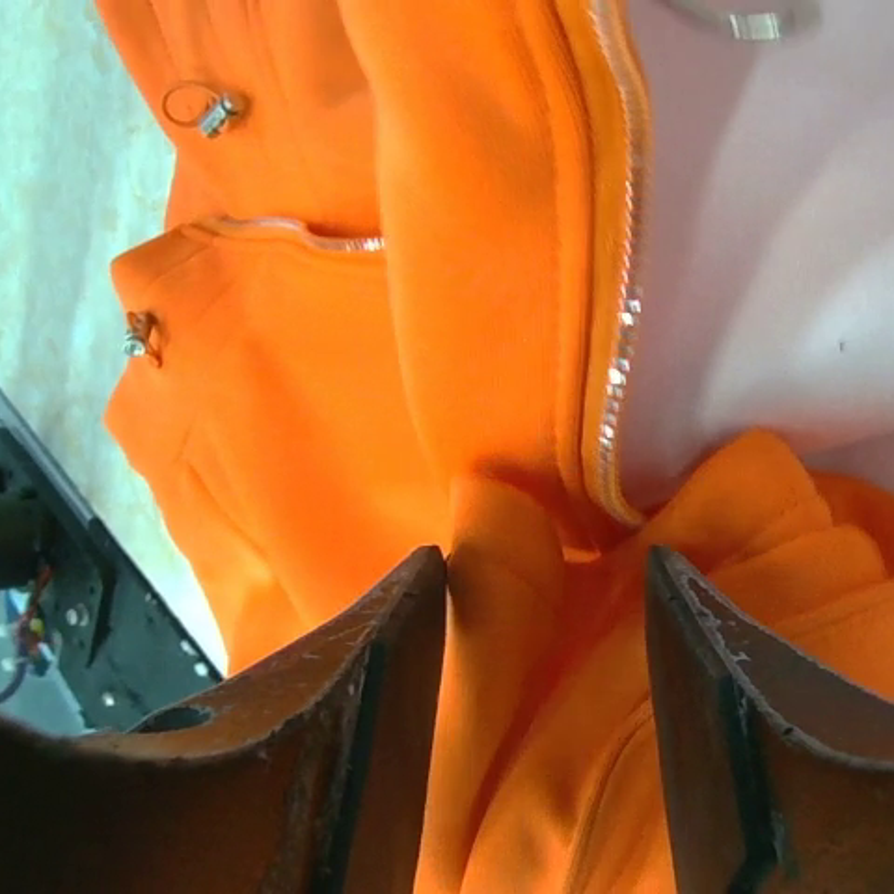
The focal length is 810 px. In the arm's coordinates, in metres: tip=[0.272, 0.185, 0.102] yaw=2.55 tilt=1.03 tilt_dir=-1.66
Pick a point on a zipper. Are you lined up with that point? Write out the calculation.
Zipper: pixel (619, 354)
Where the gripper would land if it went straight down: (548, 562)
Gap right in the image: about 0.019 m
Gap up in the image: about 0.037 m
Image right, in the arm's axes = (cos(yaw), sin(yaw)) = (cos(2.55), sin(2.55)) = (-0.830, 0.558)
Image up, in the arm's axes = (-sin(yaw), cos(yaw)) = (-0.558, -0.830)
Move = gap right * image right + gap up * image up = 0.019 * (-0.830, 0.558) + 0.037 * (-0.558, -0.830) = (-0.036, -0.020) m
Target = tip + move = (0.272, 0.185) + (-0.036, -0.020) = (0.236, 0.165) m
Length of the move = sqrt((-0.036)^2 + (-0.020)^2) = 0.041 m
Lined up (within 0.02 m)? 0.041 >= 0.02, so no
